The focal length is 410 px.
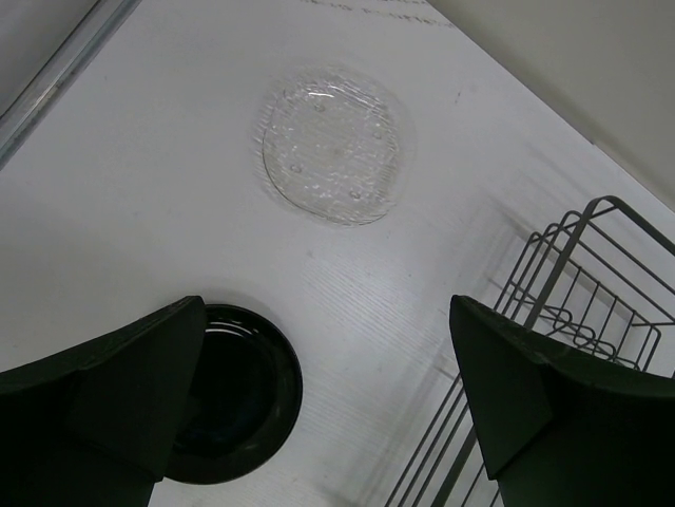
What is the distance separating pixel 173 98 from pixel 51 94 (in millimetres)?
98

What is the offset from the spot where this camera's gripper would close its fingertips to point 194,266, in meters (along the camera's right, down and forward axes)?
(-0.123, -0.010, 0.214)

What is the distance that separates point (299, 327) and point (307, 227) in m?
0.094

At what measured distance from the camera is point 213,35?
0.377m

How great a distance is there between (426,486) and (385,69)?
424 millimetres

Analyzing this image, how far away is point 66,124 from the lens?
0.342m

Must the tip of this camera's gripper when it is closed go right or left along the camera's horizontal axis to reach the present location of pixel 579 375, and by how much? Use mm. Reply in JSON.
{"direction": "right", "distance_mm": 49}

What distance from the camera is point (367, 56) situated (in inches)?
16.41

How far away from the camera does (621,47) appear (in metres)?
0.383

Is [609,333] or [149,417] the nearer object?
[149,417]

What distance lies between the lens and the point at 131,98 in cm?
35.6

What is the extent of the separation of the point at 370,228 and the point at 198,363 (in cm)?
20.1

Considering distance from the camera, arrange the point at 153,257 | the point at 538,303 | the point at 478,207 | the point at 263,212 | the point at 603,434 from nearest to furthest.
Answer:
1. the point at 603,434
2. the point at 538,303
3. the point at 153,257
4. the point at 263,212
5. the point at 478,207

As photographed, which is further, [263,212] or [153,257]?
[263,212]

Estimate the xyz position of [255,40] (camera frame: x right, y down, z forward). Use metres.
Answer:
(-0.080, -0.207, 0.387)

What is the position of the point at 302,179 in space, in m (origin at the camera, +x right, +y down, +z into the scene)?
(-0.037, -0.076, 0.393)

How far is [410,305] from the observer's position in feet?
1.366

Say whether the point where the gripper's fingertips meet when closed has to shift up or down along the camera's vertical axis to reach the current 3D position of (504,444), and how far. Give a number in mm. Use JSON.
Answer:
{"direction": "down", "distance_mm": 28}

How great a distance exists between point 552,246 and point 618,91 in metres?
0.173

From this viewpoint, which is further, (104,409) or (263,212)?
(263,212)

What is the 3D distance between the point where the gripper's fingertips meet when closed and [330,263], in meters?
0.247

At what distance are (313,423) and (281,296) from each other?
4.83 inches

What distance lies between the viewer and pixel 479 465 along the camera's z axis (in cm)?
42.9

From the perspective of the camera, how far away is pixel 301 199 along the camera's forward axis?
0.391 m

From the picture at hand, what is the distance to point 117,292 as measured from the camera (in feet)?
1.137

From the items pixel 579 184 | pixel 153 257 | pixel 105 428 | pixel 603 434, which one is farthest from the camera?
pixel 579 184

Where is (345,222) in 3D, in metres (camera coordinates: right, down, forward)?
(0.005, -0.036, 0.402)
